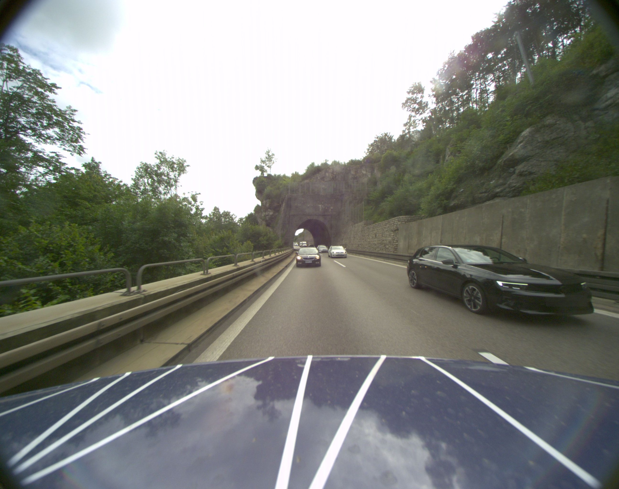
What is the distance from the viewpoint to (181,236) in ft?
48.9

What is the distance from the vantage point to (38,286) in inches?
326

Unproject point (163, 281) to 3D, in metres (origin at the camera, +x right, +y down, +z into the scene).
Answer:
(-11.03, 2.63, 16.35)

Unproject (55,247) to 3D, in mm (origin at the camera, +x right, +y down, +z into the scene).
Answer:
(-11941, -2, 10147)

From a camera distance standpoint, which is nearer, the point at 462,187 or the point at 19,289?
the point at 19,289

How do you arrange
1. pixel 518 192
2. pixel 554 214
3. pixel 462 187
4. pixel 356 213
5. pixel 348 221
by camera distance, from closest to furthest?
pixel 554 214 < pixel 518 192 < pixel 462 187 < pixel 356 213 < pixel 348 221

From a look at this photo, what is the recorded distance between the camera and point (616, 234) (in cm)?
530

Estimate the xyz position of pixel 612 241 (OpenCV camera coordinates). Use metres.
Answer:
(7.45, -0.12, 5.36)

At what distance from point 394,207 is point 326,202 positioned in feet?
71.8

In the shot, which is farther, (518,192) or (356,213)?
(356,213)

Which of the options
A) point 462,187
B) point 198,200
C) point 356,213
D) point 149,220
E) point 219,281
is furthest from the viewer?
point 356,213

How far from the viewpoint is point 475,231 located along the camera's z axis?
9.94 metres

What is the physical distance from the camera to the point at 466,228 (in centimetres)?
1056

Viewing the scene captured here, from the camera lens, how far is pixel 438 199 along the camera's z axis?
1554 cm

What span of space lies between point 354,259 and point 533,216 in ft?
50.0

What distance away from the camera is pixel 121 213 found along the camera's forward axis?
43.6ft

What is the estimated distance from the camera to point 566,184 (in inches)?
309

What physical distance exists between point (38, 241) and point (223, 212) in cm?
3016

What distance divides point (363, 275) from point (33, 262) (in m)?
14.6

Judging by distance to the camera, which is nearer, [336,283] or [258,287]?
[258,287]

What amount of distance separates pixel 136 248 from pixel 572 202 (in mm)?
18266

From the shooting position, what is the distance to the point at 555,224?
262 inches

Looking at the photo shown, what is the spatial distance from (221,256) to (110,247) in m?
8.91
